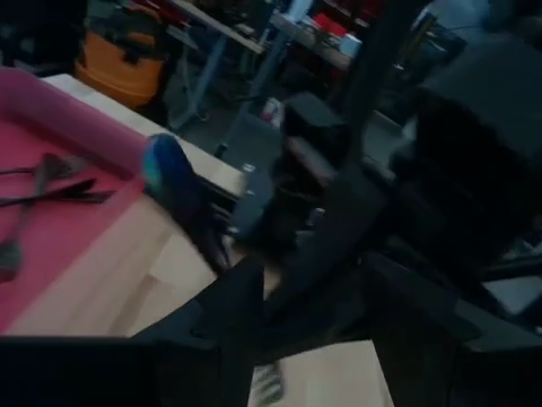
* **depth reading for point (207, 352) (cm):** 6
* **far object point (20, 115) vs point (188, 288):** point (20, 115)
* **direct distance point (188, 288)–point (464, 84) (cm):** 31
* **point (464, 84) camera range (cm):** 12
